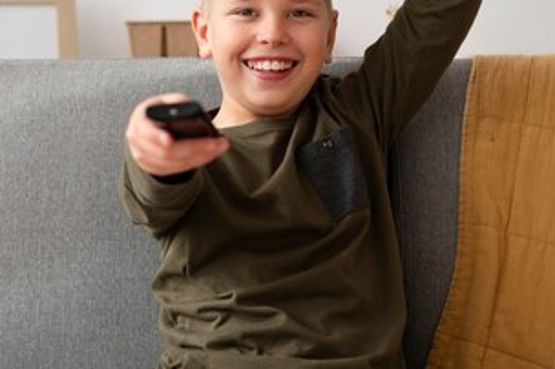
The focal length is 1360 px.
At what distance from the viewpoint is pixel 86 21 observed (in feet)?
10.1

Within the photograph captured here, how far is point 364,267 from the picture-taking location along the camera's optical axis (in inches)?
65.2

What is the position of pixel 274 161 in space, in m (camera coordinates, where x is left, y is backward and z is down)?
(0.00, -1.66, -0.03)

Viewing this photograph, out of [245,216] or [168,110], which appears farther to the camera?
[245,216]

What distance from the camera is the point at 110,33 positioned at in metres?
3.08

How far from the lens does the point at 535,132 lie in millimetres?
1815

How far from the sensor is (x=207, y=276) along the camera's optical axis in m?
1.63

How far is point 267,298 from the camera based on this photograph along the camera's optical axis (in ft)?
5.22

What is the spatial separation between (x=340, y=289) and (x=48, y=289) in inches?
17.2

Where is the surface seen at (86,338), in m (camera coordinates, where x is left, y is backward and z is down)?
(0.25, -1.81, 0.20)

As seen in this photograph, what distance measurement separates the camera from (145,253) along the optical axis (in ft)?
5.94

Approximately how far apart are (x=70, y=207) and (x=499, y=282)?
22.8 inches

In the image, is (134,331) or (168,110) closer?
(168,110)

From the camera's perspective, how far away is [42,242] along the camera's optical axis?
6.02 ft

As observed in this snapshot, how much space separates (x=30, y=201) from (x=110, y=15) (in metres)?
1.30

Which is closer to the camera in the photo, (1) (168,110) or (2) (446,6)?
(1) (168,110)

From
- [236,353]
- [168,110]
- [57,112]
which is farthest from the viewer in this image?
[57,112]

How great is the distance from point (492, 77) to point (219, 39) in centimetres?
40

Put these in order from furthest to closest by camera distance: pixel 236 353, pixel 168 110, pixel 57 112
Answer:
pixel 57 112 → pixel 236 353 → pixel 168 110

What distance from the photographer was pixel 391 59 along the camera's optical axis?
5.74 feet

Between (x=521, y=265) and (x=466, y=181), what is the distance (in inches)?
5.1

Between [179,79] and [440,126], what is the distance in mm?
360

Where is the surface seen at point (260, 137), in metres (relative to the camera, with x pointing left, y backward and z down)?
(0.02, -1.68, -0.06)
